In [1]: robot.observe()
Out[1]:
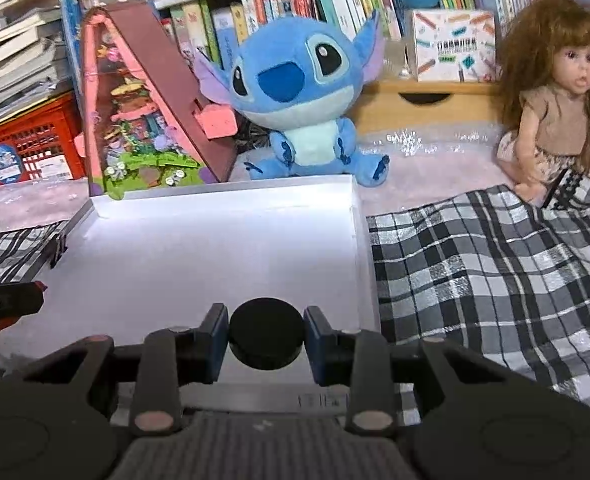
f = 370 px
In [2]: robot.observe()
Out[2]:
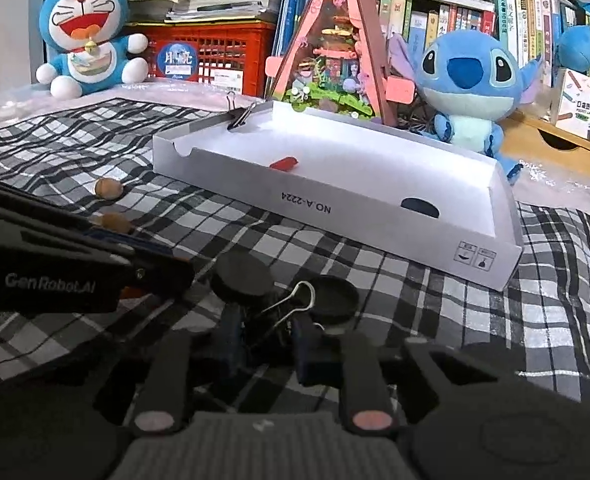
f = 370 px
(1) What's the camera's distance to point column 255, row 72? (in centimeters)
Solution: 59.5 cm
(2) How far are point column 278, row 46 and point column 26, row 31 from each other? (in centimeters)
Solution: 48.2 cm
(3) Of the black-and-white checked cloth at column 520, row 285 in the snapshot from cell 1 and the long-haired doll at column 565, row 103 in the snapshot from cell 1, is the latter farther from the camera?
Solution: yes
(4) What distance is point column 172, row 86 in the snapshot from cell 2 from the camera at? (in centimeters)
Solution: 61.6 cm
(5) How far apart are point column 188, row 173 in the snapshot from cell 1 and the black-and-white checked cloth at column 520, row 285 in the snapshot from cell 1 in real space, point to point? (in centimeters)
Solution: 36.7 cm
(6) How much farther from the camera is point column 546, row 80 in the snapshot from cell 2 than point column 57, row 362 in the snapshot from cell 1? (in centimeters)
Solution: 40.5 cm
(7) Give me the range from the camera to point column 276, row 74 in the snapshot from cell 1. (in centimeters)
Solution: 33.9 cm
